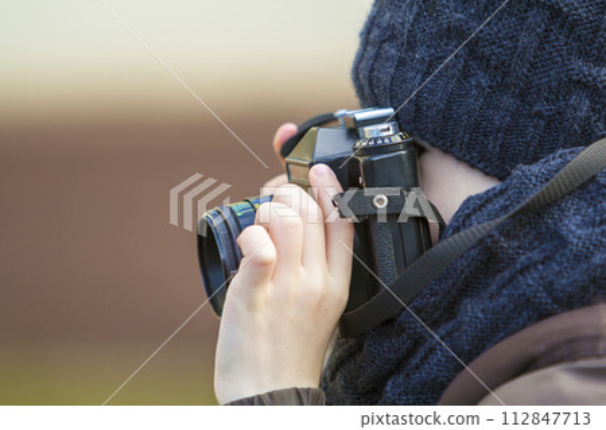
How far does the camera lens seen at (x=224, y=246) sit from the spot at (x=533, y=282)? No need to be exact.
166 mm
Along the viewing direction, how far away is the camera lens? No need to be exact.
512 mm
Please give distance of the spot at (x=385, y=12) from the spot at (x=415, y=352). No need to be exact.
187 mm
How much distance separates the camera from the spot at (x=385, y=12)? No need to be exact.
527 mm
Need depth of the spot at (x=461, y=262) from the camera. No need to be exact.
475 mm
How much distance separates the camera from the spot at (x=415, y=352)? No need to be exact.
482 mm
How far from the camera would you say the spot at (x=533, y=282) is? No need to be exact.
440 mm
